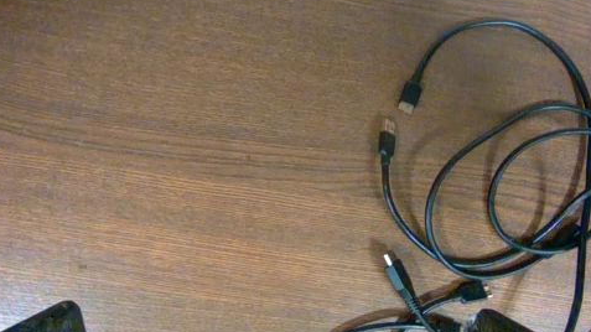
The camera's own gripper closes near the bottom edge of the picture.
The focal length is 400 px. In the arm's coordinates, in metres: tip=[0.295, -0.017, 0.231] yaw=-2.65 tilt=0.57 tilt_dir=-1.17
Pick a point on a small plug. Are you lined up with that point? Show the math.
Small plug: at (413, 89)
Spot straight below the gripper: (267, 257)
Error right in the image ≈ 0.125 m
Error up in the image ≈ 0.145 m
Image right, in the arm's axes = (cos(yaw), sin(yaw)) = (cos(-2.65), sin(-2.65)) = (-0.882, -0.472)
Image up, in the arm's axes = (-sin(yaw), cos(yaw)) = (0.472, -0.882)
Move = error right · image right + error up · image up = 0.125 · (-0.882, -0.472) + 0.145 · (0.472, -0.882) = (-0.042, -0.187) m
New position = tip + move = (0.295, -0.017) + (-0.042, -0.187) = (0.253, -0.204) m
Distance to move = √((-0.042)² + (-0.187)²) = 0.192 m
Lined up (within 0.02 m)? 0.192 ≥ 0.02, so no
